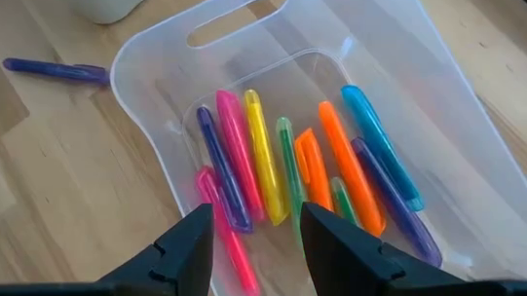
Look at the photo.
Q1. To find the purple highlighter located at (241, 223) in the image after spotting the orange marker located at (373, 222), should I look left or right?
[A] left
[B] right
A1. A

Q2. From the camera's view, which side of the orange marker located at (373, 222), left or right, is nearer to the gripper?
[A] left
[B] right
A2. A

